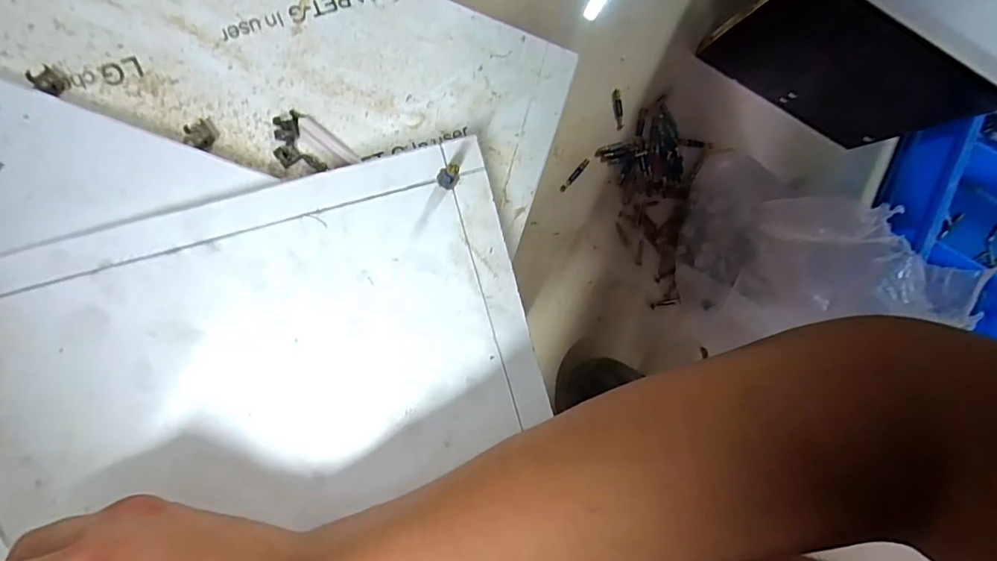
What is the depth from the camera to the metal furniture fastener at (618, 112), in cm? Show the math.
Edges: (616, 88), (620, 130)
Physical size across the line of sight ≈ 4.5 cm
Apparent size = √((620 − 616)² + (130 − 88)²) = 42 px
Focal length ≈ 510 px
Distance from the camera = focal length × physical size / apparent size = 510 × 4.5 / 42 = 54.6 cm
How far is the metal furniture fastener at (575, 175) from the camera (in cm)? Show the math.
Edges: (588, 158), (561, 192)
Physical size across the line of sight ≈ 4.6 cm
Apparent size = √((588 − 561)² + (192 − 158)²) = 43 px
Distance from the camera = focal length × physical size / apparent size = 510 × 4.6 / 43 = 54.6 cm
